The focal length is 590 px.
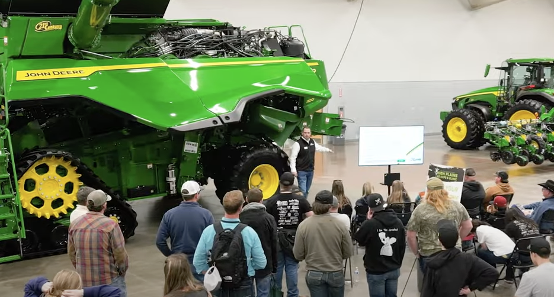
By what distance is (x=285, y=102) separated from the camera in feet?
33.6

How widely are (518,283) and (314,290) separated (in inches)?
123

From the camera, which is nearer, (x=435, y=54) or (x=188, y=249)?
(x=188, y=249)

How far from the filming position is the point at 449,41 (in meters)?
23.6

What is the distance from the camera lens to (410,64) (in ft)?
73.8

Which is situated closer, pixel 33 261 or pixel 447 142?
pixel 33 261

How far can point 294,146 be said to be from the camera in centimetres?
1011

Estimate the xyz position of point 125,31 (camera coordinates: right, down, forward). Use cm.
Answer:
(-233, -180, 900)

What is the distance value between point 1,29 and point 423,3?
713 inches

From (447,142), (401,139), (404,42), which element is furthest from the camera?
(404,42)

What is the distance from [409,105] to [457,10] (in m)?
4.69

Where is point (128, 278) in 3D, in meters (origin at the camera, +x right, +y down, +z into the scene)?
(-1.75, 1.54, 6.93)

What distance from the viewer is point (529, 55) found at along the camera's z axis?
26567mm

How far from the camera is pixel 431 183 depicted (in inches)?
219

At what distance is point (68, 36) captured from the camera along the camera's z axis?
8.00m

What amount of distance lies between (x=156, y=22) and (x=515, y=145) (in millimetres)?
9543

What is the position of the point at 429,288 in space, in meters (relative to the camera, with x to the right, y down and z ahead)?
(1.10, 1.01, 4.30)

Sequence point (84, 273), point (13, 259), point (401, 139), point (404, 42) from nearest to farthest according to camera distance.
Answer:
1. point (84, 273)
2. point (13, 259)
3. point (401, 139)
4. point (404, 42)

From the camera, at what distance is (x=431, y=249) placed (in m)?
5.56

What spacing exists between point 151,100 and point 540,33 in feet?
77.2

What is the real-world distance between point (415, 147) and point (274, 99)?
2.55 m

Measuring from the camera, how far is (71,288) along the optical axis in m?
3.35

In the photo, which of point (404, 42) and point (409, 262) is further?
point (404, 42)
